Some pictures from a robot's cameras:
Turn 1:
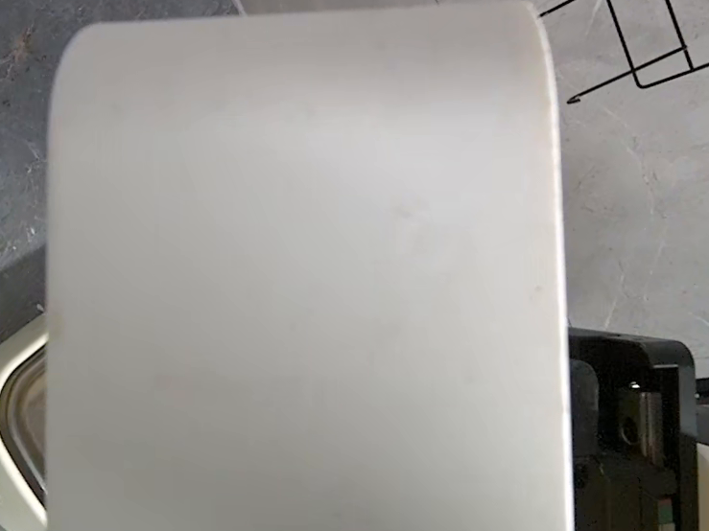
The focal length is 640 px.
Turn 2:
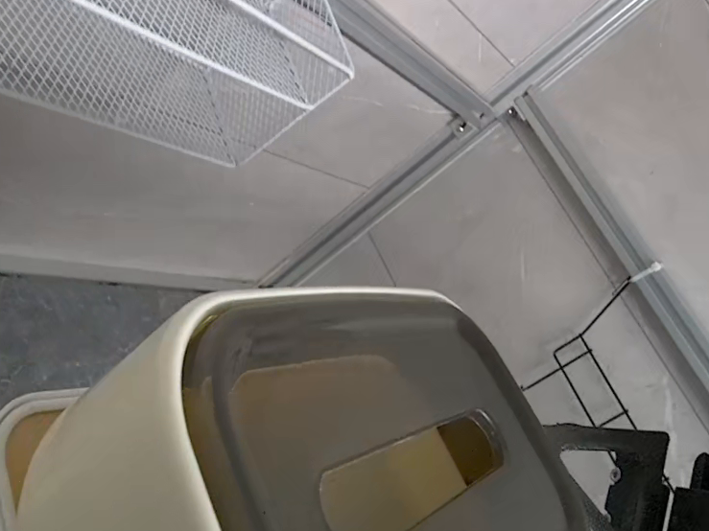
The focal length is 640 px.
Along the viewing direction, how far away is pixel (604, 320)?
80.6 cm
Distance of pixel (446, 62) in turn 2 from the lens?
77.3 cm
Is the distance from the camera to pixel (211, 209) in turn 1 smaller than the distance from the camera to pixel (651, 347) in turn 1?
yes
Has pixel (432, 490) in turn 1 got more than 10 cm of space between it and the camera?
no
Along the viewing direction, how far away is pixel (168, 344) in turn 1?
7.0 cm
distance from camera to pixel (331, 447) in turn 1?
7.1 cm
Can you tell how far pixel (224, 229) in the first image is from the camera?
7.0 cm
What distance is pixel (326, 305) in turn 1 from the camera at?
7.1 cm
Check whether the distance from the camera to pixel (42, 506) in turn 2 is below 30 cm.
yes
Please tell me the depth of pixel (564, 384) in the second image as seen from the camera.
82.2 cm
